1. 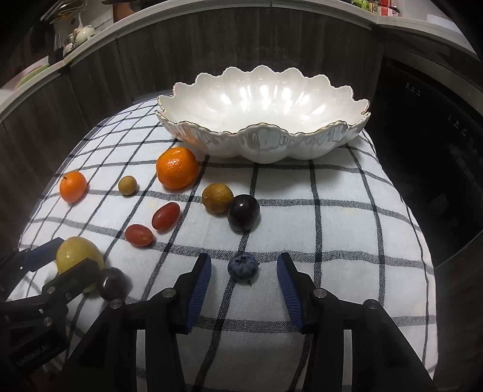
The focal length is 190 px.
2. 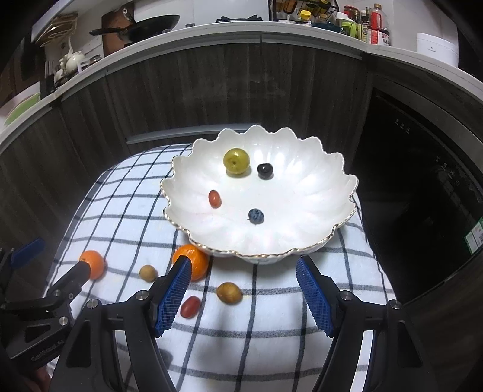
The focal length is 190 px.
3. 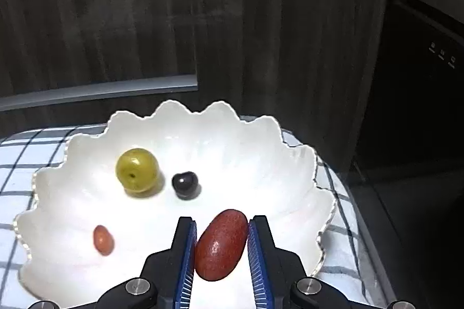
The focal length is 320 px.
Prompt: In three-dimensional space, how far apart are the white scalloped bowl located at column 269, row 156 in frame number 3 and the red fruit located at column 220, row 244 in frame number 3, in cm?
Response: 23.1cm

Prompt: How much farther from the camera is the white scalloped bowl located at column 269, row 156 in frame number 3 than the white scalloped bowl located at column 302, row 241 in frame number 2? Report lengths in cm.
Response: 10.3cm

